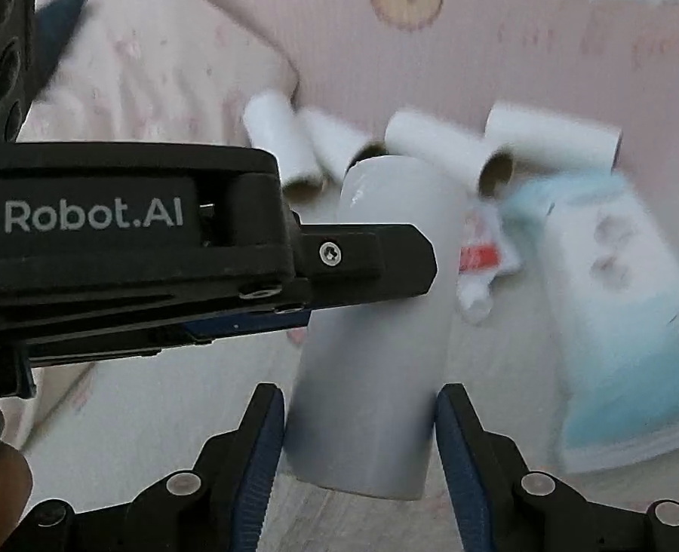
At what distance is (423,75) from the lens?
381 mm

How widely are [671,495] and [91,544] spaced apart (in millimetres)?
217

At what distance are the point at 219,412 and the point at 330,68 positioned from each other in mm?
335

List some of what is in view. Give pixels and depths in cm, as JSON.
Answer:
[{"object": "pink pillow", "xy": [157, 65], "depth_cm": 40.3}, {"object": "light-blue tube pack", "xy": [631, 315], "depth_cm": 17.9}]

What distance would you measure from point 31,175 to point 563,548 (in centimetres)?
9.4

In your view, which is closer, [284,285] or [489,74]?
[284,285]

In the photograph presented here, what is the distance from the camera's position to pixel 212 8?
1.433ft

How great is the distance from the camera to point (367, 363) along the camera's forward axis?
4.37 inches

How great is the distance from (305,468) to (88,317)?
0.234ft

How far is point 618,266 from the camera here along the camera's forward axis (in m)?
0.197

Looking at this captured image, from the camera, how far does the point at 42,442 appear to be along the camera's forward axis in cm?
27.4

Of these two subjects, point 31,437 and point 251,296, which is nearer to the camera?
point 251,296

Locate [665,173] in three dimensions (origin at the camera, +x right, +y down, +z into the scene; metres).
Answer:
(0.254, -0.080, 0.292)

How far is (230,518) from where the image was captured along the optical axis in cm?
7.1

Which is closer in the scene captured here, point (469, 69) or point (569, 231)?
point (569, 231)

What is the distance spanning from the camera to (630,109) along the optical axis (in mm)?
309

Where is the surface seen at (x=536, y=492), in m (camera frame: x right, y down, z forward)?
(0.035, 0.039, 0.072)

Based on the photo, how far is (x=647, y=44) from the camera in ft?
0.920
